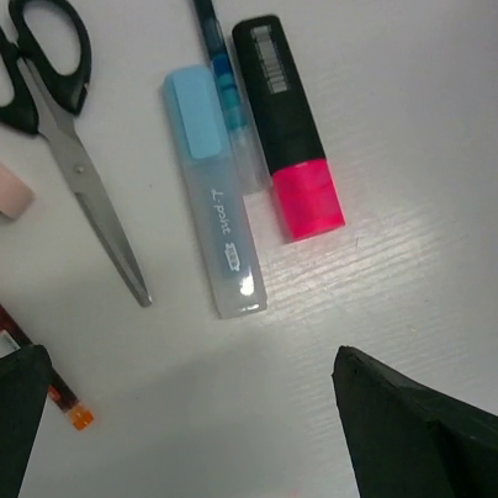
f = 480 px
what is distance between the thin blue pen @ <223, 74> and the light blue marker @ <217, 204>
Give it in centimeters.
6.1cm

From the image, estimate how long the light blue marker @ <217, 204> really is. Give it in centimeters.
11.5cm

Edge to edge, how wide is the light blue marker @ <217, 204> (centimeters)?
2.4cm

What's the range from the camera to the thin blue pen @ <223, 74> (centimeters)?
22.2cm

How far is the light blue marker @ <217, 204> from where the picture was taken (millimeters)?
217mm

